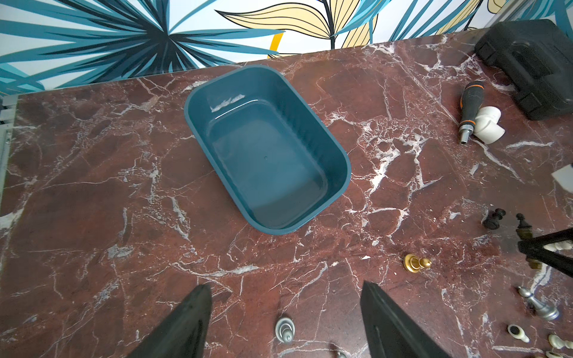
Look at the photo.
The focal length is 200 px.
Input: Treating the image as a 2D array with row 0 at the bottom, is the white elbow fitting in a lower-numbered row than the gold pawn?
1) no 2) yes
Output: 1) no
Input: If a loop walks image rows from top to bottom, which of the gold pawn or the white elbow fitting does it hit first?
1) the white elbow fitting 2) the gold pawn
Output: 1) the white elbow fitting
